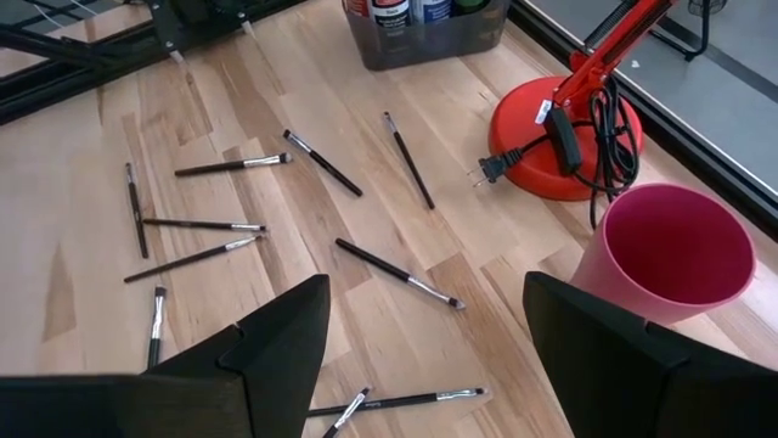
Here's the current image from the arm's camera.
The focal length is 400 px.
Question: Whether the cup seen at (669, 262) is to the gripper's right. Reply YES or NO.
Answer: YES.

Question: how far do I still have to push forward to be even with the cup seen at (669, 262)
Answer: About 14.3 cm along the axis.

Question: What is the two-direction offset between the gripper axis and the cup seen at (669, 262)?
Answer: It's 17.4 cm right and 6.5 cm down in the gripper's frame.

